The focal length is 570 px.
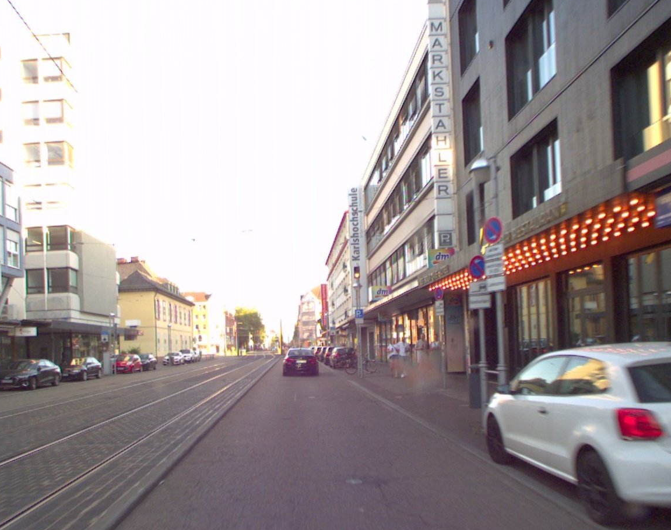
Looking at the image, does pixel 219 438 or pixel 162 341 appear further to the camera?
pixel 162 341

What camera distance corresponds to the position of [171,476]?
20.9 feet

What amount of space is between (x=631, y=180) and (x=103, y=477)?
26.4ft

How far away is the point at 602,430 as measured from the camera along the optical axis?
464cm

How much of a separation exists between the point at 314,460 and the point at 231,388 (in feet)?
43.6

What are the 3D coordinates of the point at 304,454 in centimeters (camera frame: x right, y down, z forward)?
(-47, 264, 769)

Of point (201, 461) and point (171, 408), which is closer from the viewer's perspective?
point (201, 461)

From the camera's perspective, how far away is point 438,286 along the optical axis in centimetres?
2122

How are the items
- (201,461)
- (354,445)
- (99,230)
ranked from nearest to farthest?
1. (201,461)
2. (354,445)
3. (99,230)

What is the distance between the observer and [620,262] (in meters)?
12.3

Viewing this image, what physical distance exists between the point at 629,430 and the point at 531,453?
1712mm

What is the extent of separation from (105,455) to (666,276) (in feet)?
33.5

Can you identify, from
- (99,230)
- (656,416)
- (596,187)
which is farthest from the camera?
(99,230)

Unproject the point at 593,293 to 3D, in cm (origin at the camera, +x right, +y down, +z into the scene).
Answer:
(566, 70, 1326)

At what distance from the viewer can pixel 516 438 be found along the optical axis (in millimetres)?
6330

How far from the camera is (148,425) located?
10485 mm

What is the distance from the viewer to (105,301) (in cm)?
4819

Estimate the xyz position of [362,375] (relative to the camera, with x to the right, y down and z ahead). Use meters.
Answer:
(1.14, 5.15, 26.04)

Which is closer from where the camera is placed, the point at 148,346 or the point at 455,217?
the point at 455,217

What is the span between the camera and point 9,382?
2411 centimetres

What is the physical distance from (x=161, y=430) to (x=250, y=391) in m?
9.47

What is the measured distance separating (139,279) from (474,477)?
217 feet

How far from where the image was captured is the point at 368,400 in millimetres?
15795
